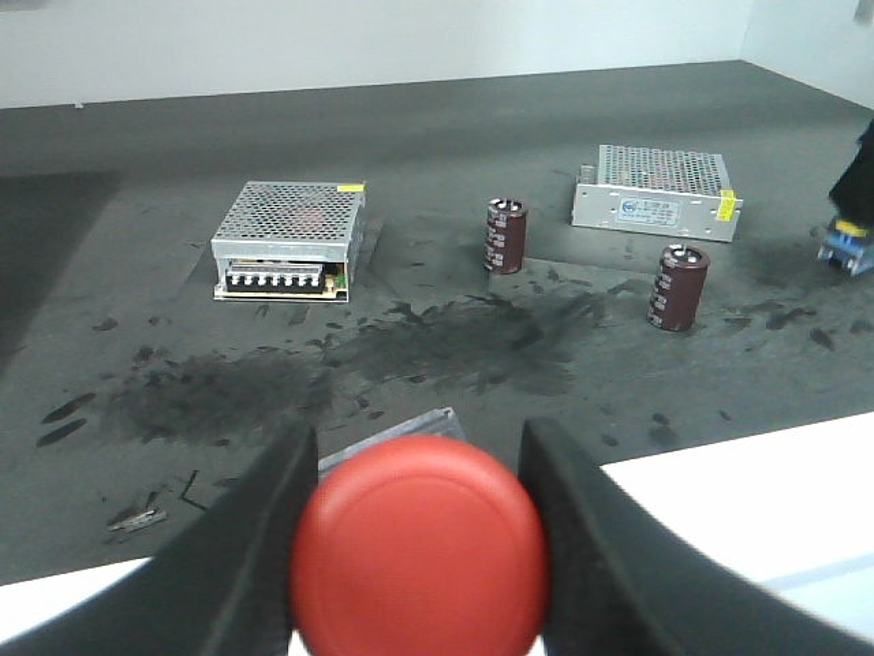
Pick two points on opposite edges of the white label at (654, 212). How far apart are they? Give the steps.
Actual size ≈ 4.8 cm
Opposite edges: (619, 208), (679, 216)
Size in pixels = √((679 − 619)² + (216 − 208)²) = 61 px
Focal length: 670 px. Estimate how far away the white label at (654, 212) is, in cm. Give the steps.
Distance = focal length × actual size / size in pixels = 670 × 4.8 / 61 = 52.7 cm
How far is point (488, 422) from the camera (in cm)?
38.2
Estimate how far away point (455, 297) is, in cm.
49.1
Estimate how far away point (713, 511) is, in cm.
30.1
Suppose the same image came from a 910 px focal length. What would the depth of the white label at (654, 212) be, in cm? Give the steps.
Distance = focal length × actual size / size in pixels = 910 × 4.8 / 61 = 71.6 cm
